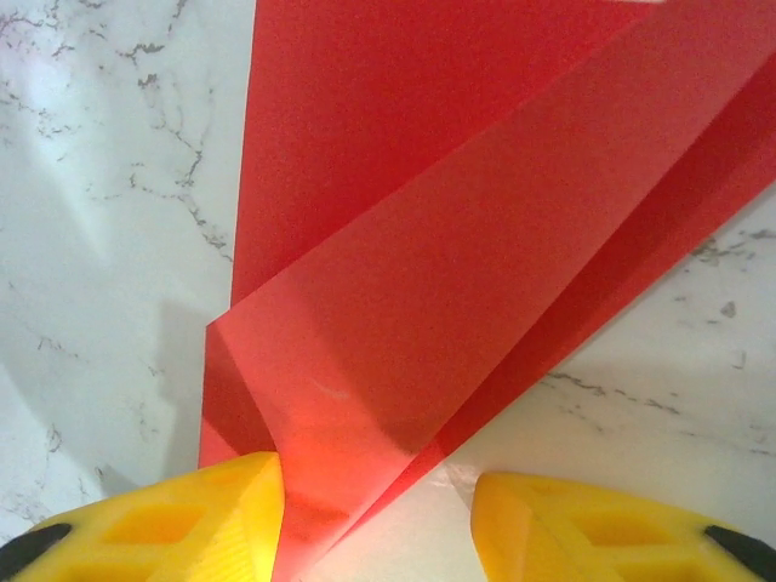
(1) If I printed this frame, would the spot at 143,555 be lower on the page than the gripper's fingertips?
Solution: yes
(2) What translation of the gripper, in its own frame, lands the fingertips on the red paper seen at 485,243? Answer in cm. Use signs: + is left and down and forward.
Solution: [-1.4, -4.9, -0.1]
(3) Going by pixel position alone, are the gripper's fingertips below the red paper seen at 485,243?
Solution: yes
